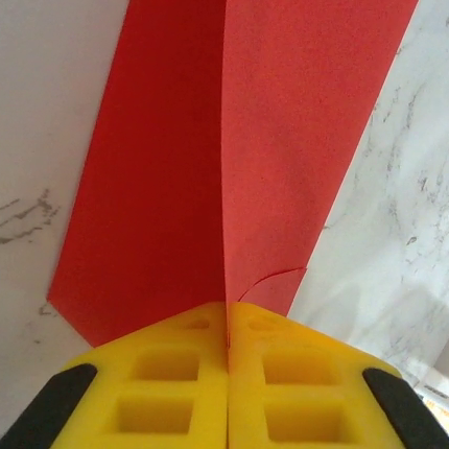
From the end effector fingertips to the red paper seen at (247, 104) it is 5.1 centimetres.
